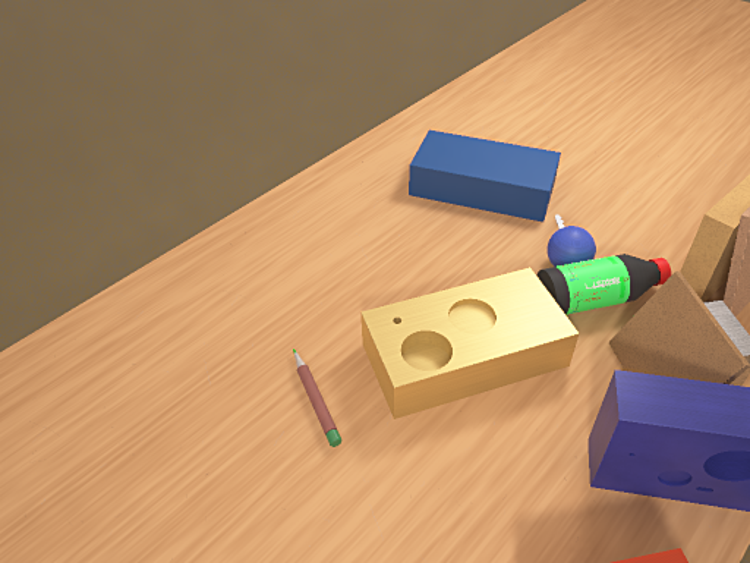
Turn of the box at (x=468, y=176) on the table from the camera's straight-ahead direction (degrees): 69
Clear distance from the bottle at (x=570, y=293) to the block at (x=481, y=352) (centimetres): 0.9
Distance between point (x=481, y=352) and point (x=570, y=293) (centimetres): 13.5
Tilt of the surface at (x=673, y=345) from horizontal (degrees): 65
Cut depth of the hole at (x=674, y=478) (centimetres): 0.4
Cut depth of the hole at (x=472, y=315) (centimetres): 0.8
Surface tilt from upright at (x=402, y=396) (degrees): 0
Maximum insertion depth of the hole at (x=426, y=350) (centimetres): 2.1
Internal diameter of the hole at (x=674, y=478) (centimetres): 2.6
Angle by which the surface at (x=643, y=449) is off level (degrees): 90
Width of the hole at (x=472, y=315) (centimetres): 4.8
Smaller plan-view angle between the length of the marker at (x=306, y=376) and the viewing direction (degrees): 22
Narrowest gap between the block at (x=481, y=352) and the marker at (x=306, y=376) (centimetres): 5.5
